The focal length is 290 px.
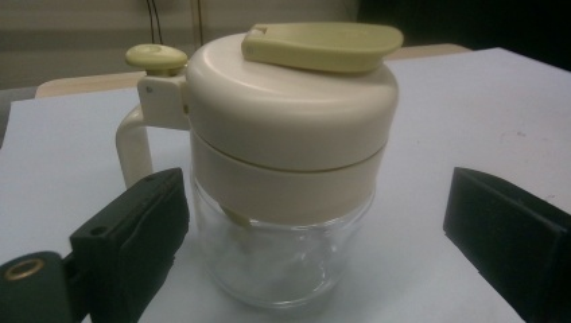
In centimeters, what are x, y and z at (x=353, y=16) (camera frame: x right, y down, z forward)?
(38.4, -82.3, 165.0)

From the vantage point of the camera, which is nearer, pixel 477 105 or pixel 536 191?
pixel 536 191

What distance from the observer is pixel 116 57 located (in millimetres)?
1220

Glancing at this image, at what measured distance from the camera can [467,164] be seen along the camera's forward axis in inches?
10.56

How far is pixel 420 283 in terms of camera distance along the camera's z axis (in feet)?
0.562

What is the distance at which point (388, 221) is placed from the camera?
0.676 ft

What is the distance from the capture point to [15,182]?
203 millimetres

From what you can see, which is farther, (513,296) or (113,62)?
(113,62)

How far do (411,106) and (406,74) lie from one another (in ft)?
0.346

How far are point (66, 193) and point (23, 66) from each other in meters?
1.257

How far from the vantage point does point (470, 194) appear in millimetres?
75

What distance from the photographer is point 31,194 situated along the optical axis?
19.6cm

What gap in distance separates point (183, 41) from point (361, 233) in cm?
139.4

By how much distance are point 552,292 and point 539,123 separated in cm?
39.2

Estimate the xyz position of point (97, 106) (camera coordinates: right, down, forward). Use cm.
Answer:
(-18.5, -5.4, 28.5)

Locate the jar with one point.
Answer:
(287, 167)

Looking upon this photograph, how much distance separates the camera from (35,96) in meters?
0.335

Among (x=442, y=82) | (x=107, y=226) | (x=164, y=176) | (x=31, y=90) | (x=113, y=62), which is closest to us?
(x=107, y=226)
